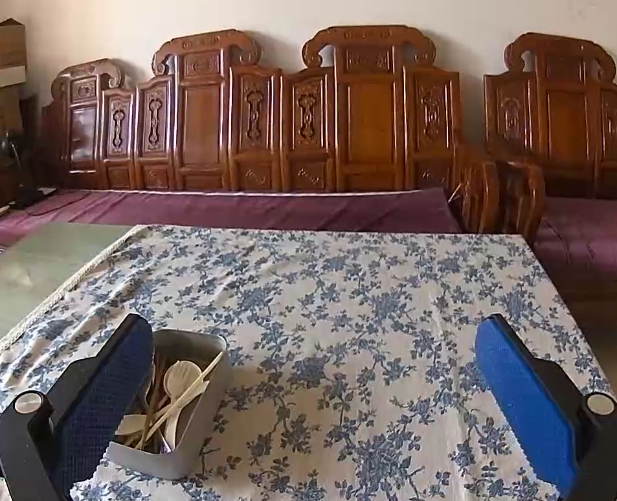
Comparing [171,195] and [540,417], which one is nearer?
[540,417]

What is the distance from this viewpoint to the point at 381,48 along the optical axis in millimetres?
1370

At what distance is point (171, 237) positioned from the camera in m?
0.960

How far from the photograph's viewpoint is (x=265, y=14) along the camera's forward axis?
56.33 inches

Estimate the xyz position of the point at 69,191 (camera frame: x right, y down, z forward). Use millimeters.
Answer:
(-1231, -275, 1773)

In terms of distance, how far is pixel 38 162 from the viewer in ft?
5.992

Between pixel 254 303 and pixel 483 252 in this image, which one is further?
pixel 483 252

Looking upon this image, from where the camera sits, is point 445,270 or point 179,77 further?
point 179,77

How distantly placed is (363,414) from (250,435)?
0.456 feet

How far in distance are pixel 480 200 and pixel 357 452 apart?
2.670ft

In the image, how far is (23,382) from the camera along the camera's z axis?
0.485 metres

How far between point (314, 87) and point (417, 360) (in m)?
1.233

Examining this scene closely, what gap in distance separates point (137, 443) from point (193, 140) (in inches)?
56.93

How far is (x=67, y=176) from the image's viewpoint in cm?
181.8

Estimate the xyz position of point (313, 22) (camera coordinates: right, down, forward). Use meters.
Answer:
(0.018, -0.909, 1.411)

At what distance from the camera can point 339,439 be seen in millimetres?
431

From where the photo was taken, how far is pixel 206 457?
0.408 m

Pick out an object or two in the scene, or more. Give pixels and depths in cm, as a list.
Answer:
- carved wooden bench (290, 134): 153.3 cm
- tin (178, 409): 45.2 cm
- desk (13, 283): 75.7 cm
